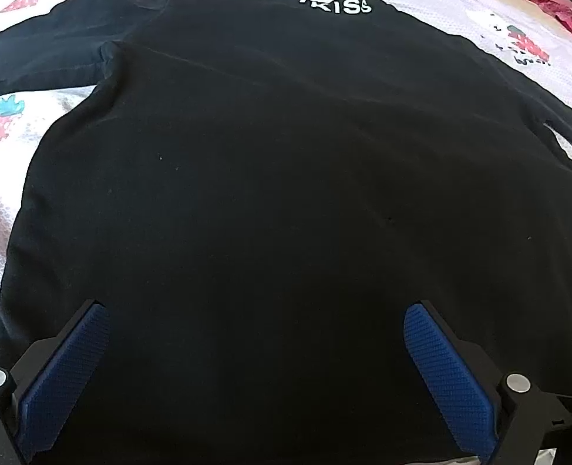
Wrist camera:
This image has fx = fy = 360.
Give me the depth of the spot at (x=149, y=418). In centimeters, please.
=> 11.7 centimeters
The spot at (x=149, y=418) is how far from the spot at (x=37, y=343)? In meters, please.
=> 0.058 meters
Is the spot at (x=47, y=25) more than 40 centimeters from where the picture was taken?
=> no
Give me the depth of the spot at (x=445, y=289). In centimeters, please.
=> 17.0 centimeters
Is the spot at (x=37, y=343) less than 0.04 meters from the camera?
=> no
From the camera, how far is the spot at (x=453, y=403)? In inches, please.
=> 3.1 inches
